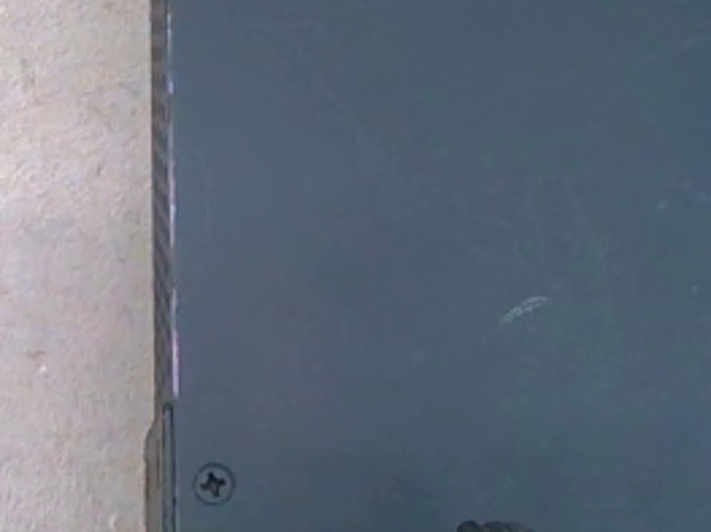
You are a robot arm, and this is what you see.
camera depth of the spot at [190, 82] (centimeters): 17.2
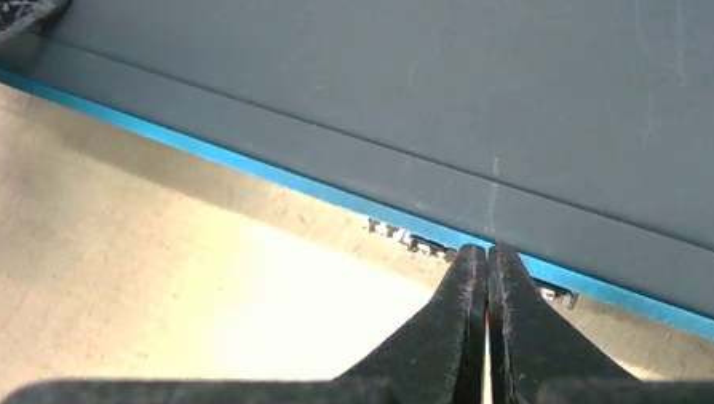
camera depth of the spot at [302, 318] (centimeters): 25.3
